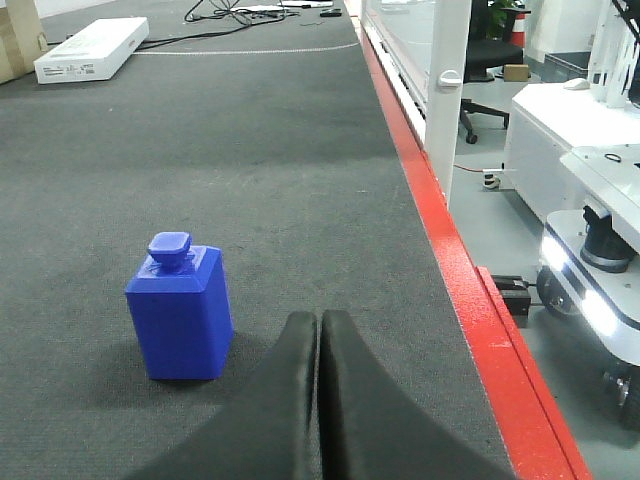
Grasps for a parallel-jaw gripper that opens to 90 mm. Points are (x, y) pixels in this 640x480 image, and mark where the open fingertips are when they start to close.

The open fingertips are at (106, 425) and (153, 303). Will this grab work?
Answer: No

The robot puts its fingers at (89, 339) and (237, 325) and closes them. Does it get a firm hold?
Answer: No

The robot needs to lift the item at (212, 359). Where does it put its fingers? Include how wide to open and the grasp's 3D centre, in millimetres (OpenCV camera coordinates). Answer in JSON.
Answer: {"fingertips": [[121, 285], [234, 284]], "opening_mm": 68, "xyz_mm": [-85, 37, 297]}

